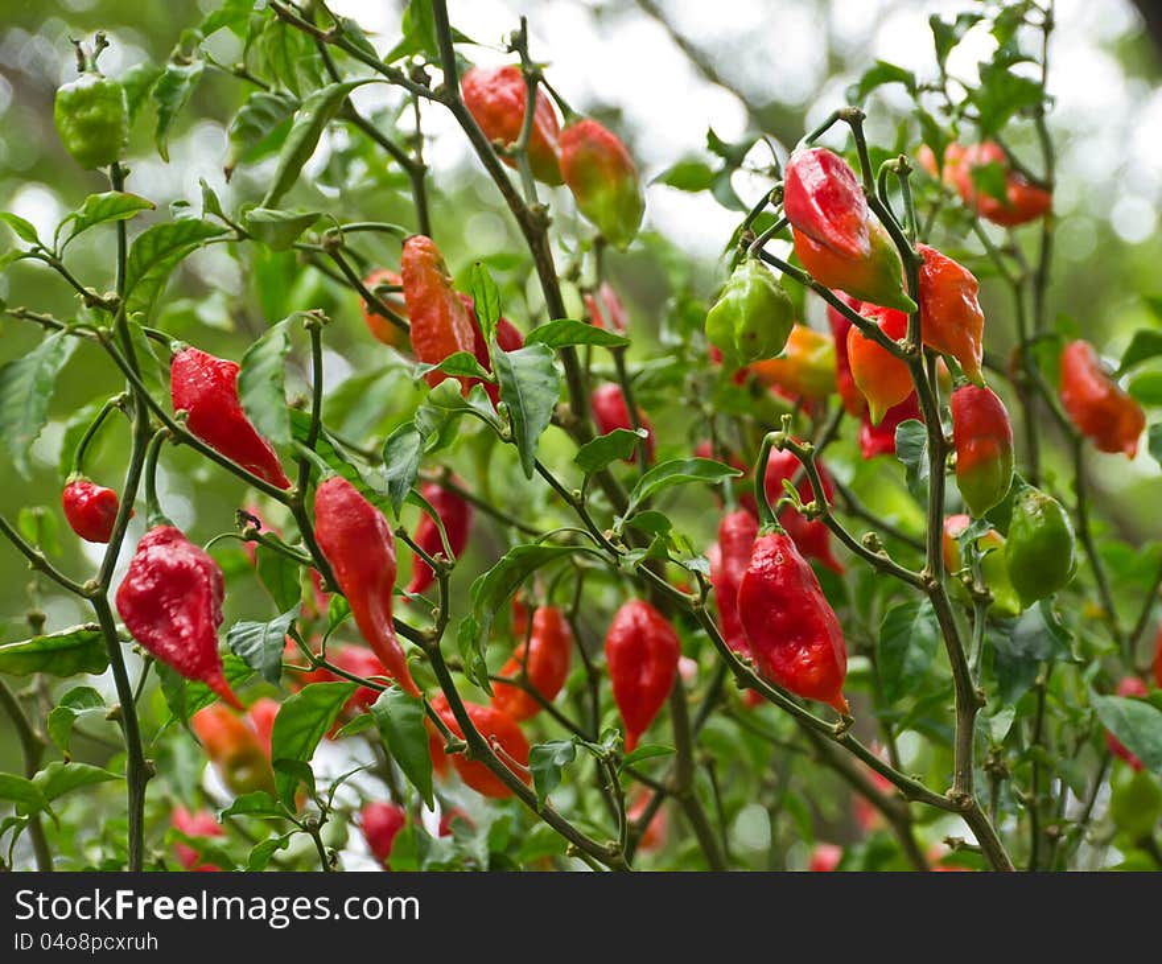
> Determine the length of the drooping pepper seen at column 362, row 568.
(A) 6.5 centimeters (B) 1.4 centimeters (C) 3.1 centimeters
(A)
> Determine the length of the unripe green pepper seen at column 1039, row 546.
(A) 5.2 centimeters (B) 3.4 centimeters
(B)
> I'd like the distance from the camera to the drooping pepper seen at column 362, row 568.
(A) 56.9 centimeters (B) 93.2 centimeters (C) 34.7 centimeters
(A)
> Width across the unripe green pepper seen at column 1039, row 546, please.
2.2 centimeters
